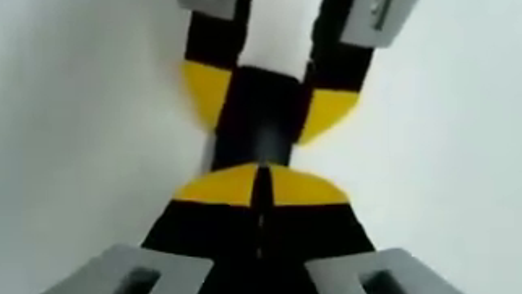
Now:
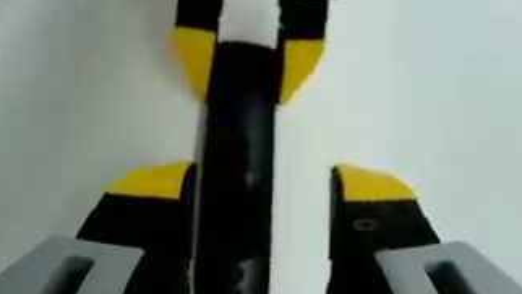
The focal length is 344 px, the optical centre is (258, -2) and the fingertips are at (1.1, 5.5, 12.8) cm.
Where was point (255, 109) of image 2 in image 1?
[270, 142]
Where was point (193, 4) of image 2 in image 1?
[204, 42]
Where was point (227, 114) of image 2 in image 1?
[239, 145]
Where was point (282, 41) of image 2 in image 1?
[311, 83]
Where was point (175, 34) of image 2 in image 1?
[185, 65]
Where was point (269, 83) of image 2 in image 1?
[290, 120]
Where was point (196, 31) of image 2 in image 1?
[209, 67]
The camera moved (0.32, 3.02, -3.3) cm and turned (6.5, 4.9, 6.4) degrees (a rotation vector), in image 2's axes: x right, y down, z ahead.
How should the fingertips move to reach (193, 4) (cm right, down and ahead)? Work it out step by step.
Same point in image 1: (204, 42)
Lens distortion: small
With the camera's turn undone = (204, 42) rotated by (-6.5, -4.9, -6.4) degrees = (180, 91)
Parallax in y = 91 - 4 = 87 px
Pixels from centre = 91 - (-2) = 93 px
Depth = (focal length · move down - pixels from centre · move ahead) / parallax = (344 · 3.02 - 93 · (-3.3)) / 87 = (1038.88 - (-306.9)) / 87 = 1345.78 / 87 = 15.5 cm
Right of the camera = (x - centre x) · depth / focal length = (193 - 258) · 15.5 / 344 = -2.9 cm
Down from the camera = (y - centre y) · depth / focal length = (4 - (-2)) · 15.5 / 344 = 0.3 cm
Offset = (right, down, depth) - fingertips = (-2.9, 0.3, 15.5) - (1.1, 5.5, 12.8) = (-4.0, -5.2, 2.7) cm
Between the fingers? no
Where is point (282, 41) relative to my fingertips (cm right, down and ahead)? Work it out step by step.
Same point in image 1: (311, 83)
Lens distortion: small
With the camera's turn undone = (311, 83) rotated by (-6.5, -4.9, -6.4) degrees = (294, 120)
Parallax in y = 120 - 41 = 79 px
Pixels from centre = 120 - (-2) = 122 px
Depth = (focal length · move down - pixels from centre · move ahead) / parallax = (344 · 3.02 - 122 · (-3.3)) / 79 = (1038.88 - (-402.6)) / 79 = 1441.48 / 79 = 18.2 cm
Right of the camera = (x - centre x) · depth / focal length = (282 - 258) · 18.2 / 344 = 1.3 cm
Down from the camera = (y - centre y) · depth / focal length = (41 - (-2)) · 18.2 / 344 = 2.3 cm
Offset = (right, down, depth) - fingertips = (1.3, 2.3, 18.2) - (1.1, 5.5, 12.8) = (0.2, -3.2, 5.4) cm
Between the fingers? no
